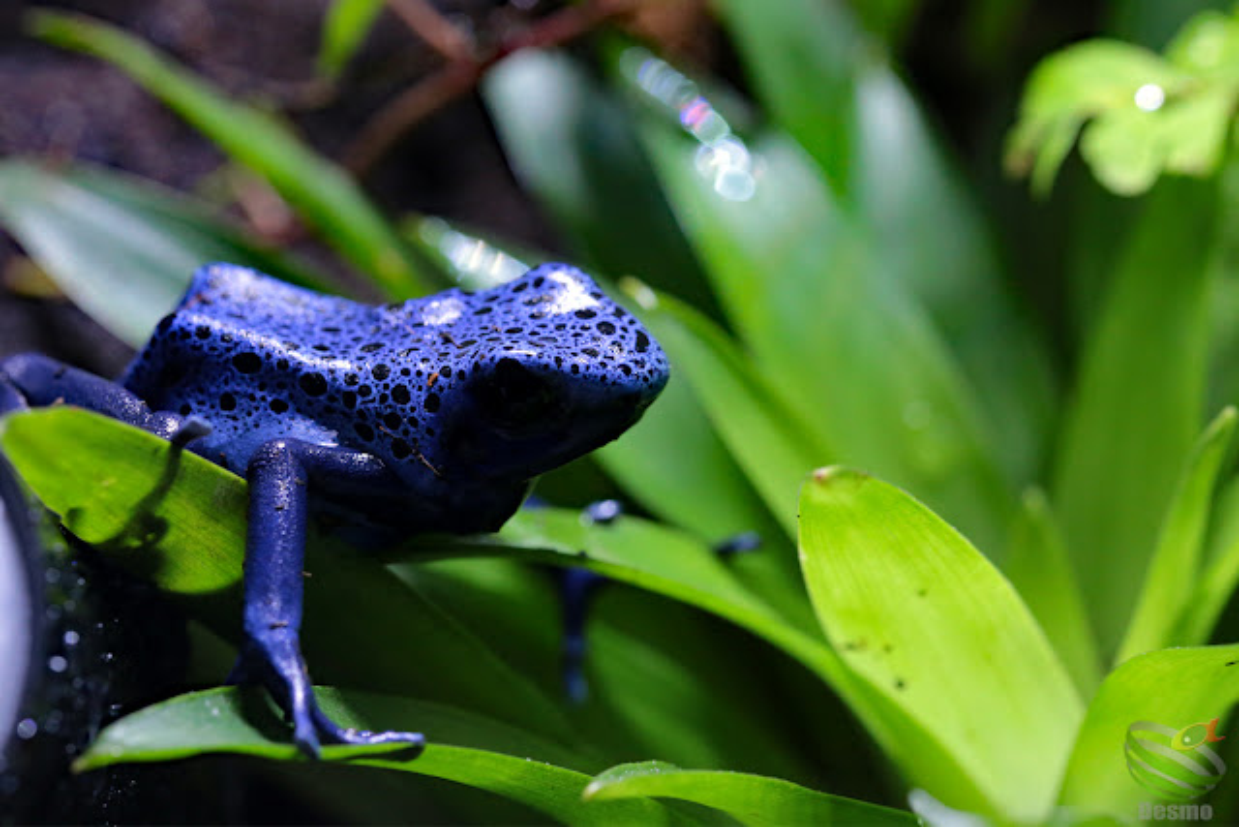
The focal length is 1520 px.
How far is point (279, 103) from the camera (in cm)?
17.7
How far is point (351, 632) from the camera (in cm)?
9.7
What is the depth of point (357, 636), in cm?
9.7
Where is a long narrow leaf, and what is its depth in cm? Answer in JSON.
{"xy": [819, 306], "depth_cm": 12.3}
